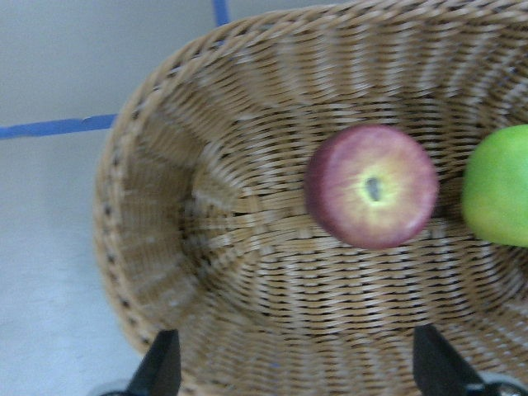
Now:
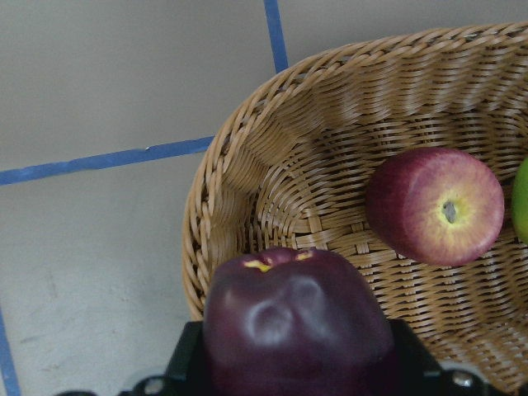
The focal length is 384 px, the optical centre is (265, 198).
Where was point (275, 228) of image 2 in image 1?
[212, 205]
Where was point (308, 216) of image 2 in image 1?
[247, 195]
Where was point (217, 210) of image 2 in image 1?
[133, 177]
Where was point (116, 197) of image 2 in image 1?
[55, 168]
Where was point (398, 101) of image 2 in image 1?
[343, 80]
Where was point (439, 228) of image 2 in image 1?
[360, 204]
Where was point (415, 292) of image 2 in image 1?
[361, 284]
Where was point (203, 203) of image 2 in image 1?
[114, 166]
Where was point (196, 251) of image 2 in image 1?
[105, 216]
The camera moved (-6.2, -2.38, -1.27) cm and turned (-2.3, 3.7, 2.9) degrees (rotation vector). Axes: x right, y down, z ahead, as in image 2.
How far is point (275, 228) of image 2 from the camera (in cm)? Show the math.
In image 1: (212, 205)
Lens distortion: small
Corrected for the turn = (212, 205) rotated by (2.3, -3.7, -2.9) degrees = (187, 193)
Parallax in x = 187 - 275 = -88 px
Pixels from centre = 187 - 265 = -78 px
Depth = (focal length · move right - pixels from centre · move ahead) / parallax = (384 · (-6.2) - (-78) · (-1.27)) / (-88) = (-2380.8 - 99.06) / (-88) = -2479.86 / (-88) = 28.2 cm
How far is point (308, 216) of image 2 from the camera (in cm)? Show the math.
In image 1: (247, 195)
Lens distortion: small
Corrected for the turn = (247, 195) rotated by (2.3, -3.7, -2.9) degrees = (221, 181)
Parallax in x = 221 - 308 = -87 px
Pixels from centre = 221 - 265 = -44 px
Depth = (focal length · move right - pixels from centre · move ahead) / parallax = (384 · (-6.2) - (-44) · (-1.27)) / (-87) = (-2380.8 - 55.88) / (-87) = -2436.68 / (-87) = 28.0 cm
